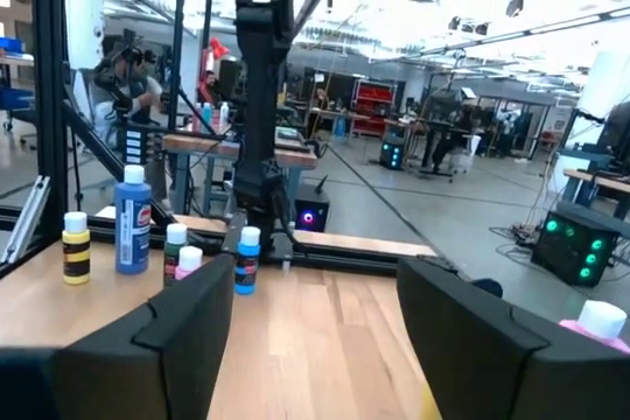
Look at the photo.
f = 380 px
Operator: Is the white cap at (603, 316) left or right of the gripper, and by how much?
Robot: Right 25.3 centimetres.
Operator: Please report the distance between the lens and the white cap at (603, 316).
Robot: 31.0 centimetres.
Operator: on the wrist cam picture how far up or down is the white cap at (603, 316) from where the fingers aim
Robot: Down 13.8 centimetres.
